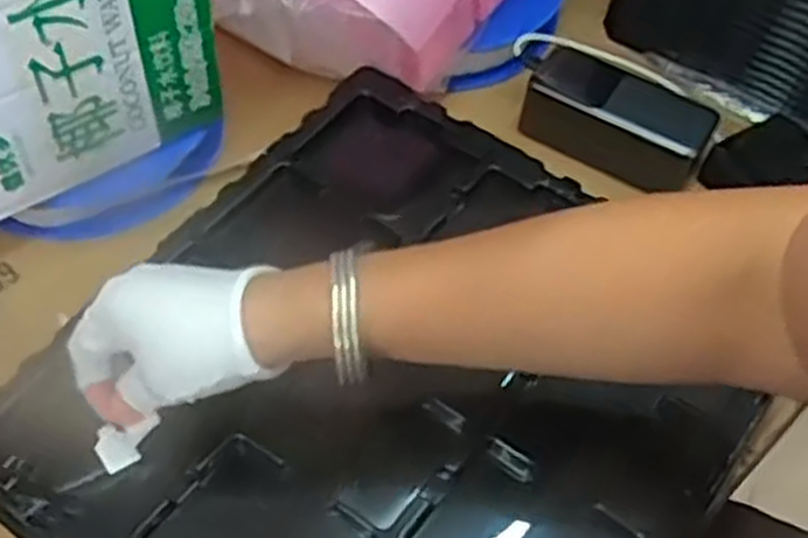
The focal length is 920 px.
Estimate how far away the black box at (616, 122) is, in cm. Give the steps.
Edges: (514, 44), (712, 138)
Real span ~ 16.2 cm
Span in pixels = sqrt((712 - 514)**2 + (138 - 44)**2) = 219 px
Depth = focal length * real span / span in pixels = 920 * 16.2 / 219 = 68.1 cm
